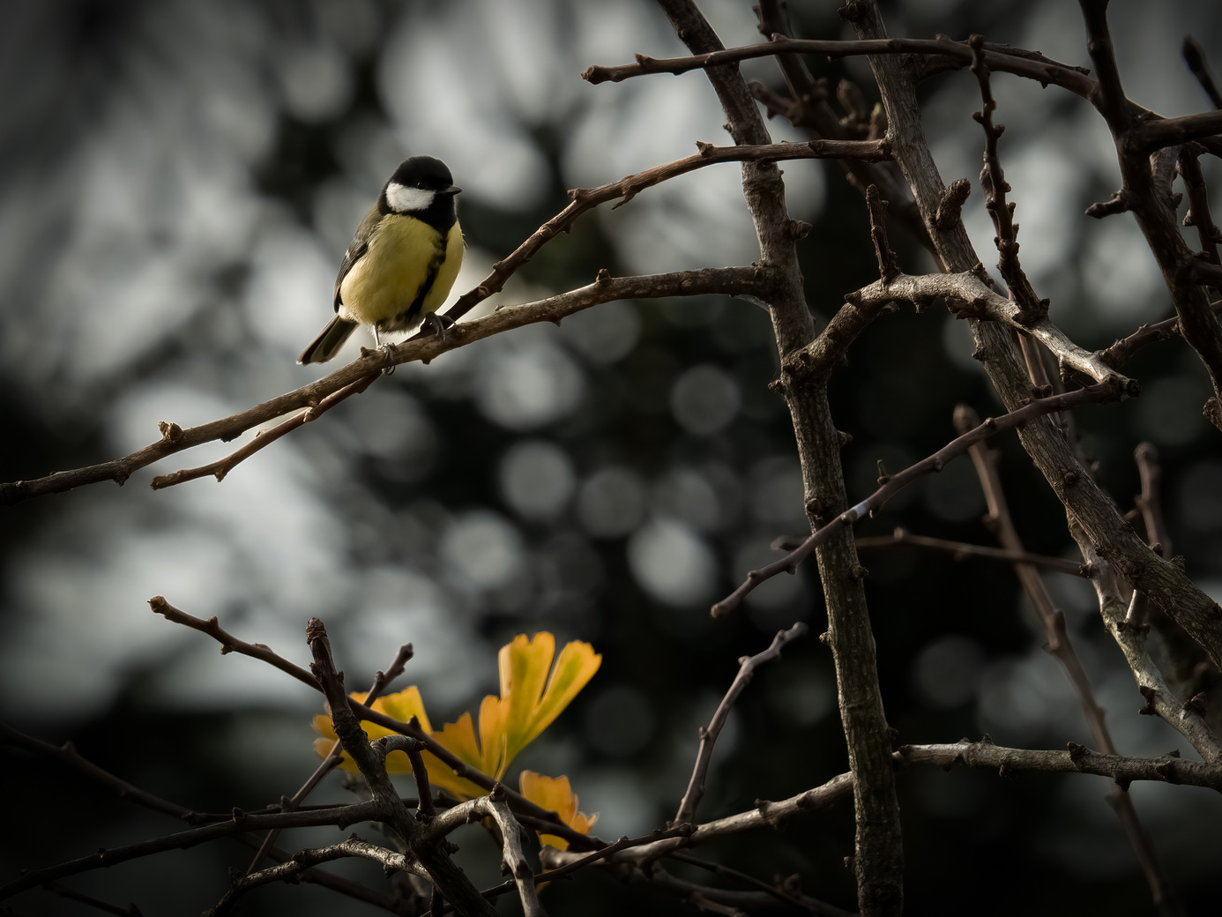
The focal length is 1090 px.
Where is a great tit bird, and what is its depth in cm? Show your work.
Location: (398, 257)
Opposite edges: (327, 361), (449, 167)
Span in pixels = √((449 − 327)² + (361 − 167)²) = 229 px
True span ≈ 12.0 cm
Distance from the camera = focal length × true span / span in pixels = 1090 × 12.0 / 229 = 57.1 cm
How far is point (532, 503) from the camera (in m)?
0.655
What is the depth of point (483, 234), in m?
0.672
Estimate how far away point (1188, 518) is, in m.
0.578
